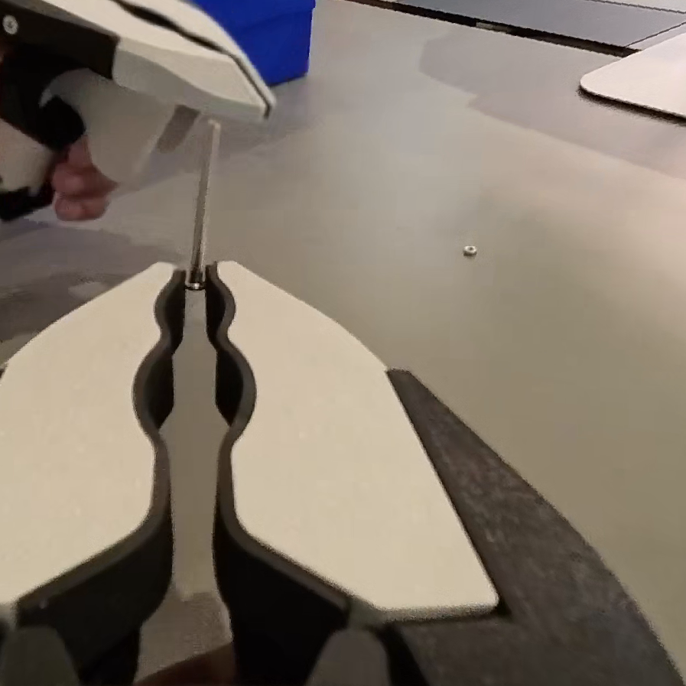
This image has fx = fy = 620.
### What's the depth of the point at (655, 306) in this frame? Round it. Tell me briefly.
Somewhere near 29 centimeters.

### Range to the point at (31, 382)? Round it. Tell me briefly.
It's 8 centimeters away.

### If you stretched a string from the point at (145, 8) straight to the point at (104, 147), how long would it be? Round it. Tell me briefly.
Close to 5 centimeters.

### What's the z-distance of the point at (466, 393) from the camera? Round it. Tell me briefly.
Maybe 25 centimeters.

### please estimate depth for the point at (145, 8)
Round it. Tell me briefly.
About 22 centimeters.

